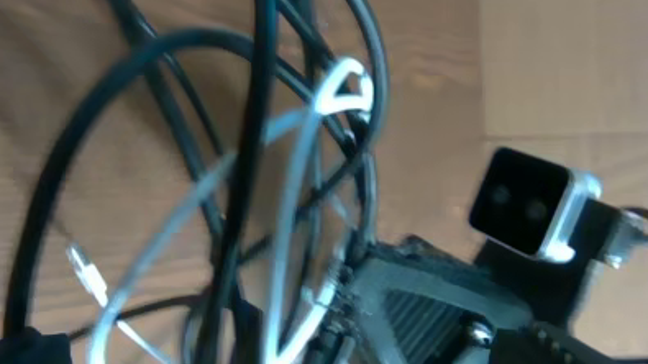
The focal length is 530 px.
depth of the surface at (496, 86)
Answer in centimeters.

89.0 cm

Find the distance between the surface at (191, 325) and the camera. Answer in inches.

14.8 in

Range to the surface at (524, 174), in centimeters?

23.4 cm

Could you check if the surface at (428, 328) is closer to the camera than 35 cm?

yes

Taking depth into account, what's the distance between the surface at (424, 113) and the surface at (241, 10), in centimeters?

35.1 cm

